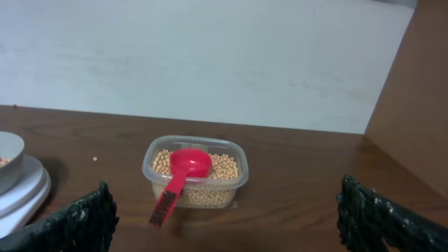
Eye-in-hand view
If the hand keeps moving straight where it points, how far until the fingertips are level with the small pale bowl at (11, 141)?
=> roughly 20.4cm
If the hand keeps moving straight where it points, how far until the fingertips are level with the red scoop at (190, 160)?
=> roughly 24.1cm
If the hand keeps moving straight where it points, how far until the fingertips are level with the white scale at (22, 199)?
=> roughly 14.8cm
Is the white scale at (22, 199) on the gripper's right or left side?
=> left
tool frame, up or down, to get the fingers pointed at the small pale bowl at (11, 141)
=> down
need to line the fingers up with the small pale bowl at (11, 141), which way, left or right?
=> left
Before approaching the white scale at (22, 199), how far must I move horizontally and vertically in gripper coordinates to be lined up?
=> left: 25.5cm, down: 13.4cm
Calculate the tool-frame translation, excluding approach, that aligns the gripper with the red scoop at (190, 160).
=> left: 5.2cm, down: 13.6cm
